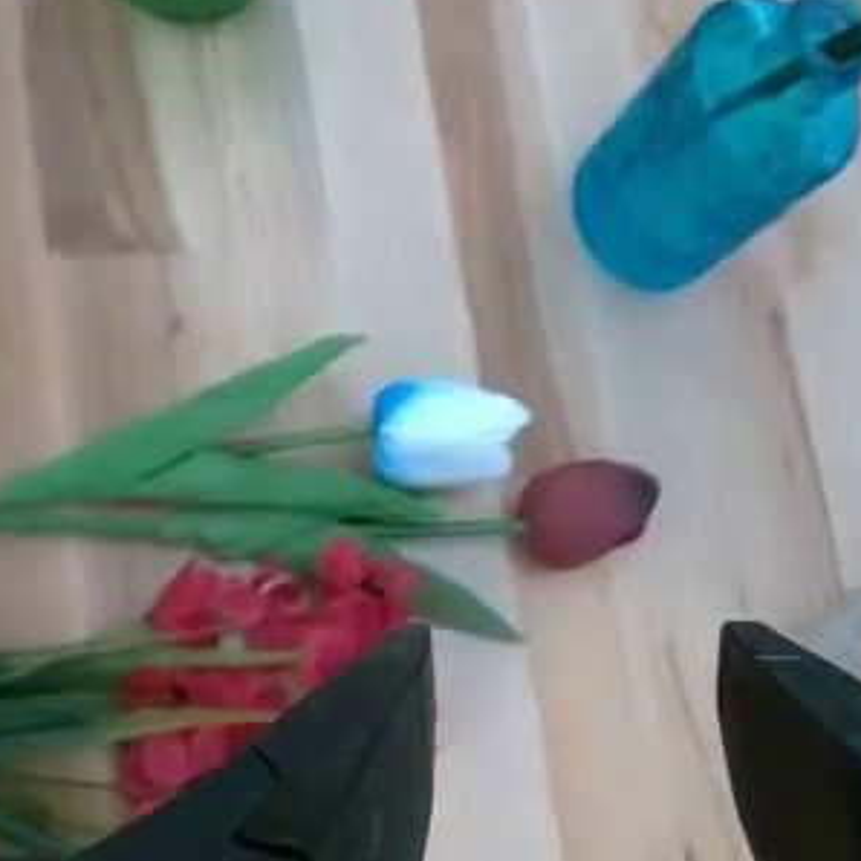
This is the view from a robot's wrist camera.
Using column numbers that increase to the right, is the column of the blue artificial tulip at pixel (449, 426) the bigger number compared with the maroon tulip at pixel (587, 501)? -> no
If the image is given a quarter turn counterclockwise, would the maroon tulip at pixel (587, 501) end up above or below the blue artificial tulip at pixel (449, 426)? -> above
